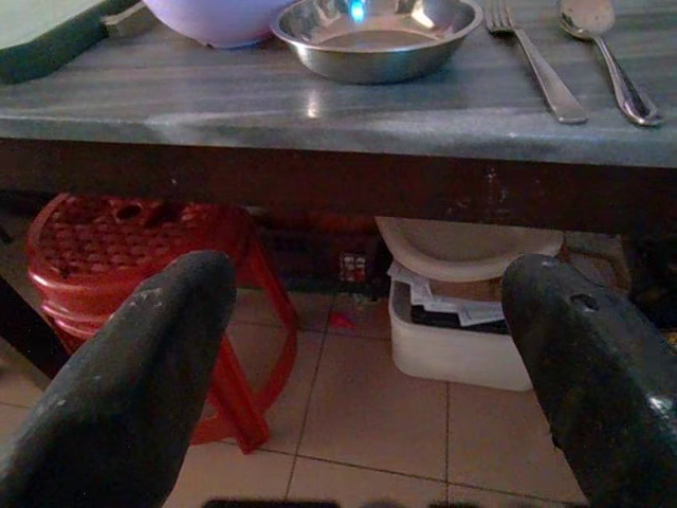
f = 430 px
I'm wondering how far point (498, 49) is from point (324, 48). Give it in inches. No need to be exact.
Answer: They're about 6 inches apart.
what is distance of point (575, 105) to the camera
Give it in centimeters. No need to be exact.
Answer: Estimated at 24 centimeters.
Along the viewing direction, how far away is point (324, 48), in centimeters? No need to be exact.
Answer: About 26 centimeters.
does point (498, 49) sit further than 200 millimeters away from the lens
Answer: Yes
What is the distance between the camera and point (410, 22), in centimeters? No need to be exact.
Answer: 33 centimeters from the camera.
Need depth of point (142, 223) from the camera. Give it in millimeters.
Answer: Maybe 577 millimeters.
